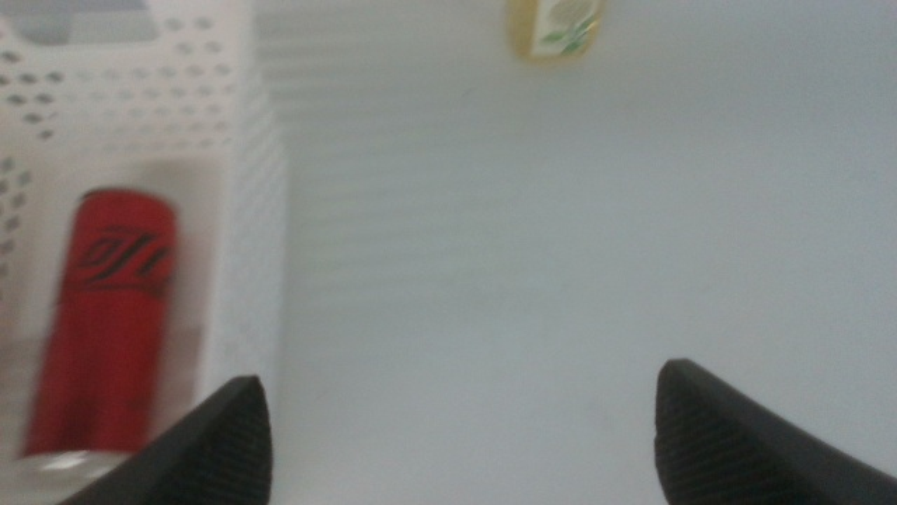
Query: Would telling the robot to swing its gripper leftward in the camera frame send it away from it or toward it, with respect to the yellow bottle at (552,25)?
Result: away from it
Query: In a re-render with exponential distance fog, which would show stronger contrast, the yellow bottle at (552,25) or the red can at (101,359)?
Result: the red can
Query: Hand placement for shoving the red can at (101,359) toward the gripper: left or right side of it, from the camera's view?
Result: left
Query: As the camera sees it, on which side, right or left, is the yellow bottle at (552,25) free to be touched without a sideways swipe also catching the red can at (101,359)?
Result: right
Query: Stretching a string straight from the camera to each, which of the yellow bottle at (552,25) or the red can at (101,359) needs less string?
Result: the red can
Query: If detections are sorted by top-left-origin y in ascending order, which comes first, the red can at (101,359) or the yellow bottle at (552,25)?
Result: the yellow bottle
